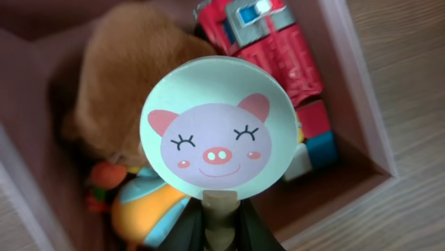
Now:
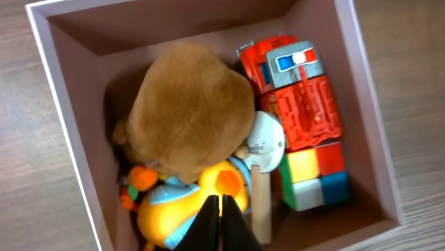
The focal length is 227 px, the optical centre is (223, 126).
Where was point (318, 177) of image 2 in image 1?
[302, 141]
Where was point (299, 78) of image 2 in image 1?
[267, 31]
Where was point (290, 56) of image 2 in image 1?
[253, 5]
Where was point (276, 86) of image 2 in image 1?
[241, 44]
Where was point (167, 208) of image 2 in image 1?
[142, 204]
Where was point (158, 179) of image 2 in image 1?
[128, 173]
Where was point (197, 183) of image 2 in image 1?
hidden
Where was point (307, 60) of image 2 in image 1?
[273, 7]
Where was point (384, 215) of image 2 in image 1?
[375, 168]
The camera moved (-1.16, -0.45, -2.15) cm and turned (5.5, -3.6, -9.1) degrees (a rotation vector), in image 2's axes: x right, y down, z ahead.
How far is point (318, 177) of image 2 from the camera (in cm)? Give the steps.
Match in image 1: (302, 141)
Lens distortion: small
With the camera's turn undone = (302, 141) rotated by (-5.5, 3.6, 9.1) degrees = (314, 178)
Disparity in x = 314 - 318 = -4 px, too small to triangulate
Depth ≈ 18.1 cm
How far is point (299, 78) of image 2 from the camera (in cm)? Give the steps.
Match in image 1: (267, 31)
Lens distortion: small
With the camera's turn undone = (267, 31) rotated by (-5.5, 3.6, 9.1) degrees = (293, 63)
Disparity in y = 63 - 78 = -15 px
Pixels from centre = 63 - 126 = -63 px
Depth = (focal length · move down - pixels from centre · move ahead) / disparity = (227 · (-0.45) - (-63) · (-2.15)) / (-15) = (-102.15 - 135.45) / (-15) = -237.6 / (-15) = 15.8 cm
